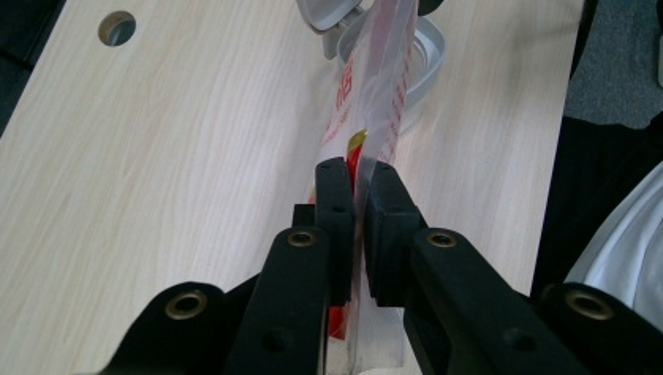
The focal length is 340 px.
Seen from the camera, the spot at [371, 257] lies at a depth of 9cm.
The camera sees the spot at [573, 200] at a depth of 39cm.
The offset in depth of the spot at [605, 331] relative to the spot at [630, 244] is -29cm.
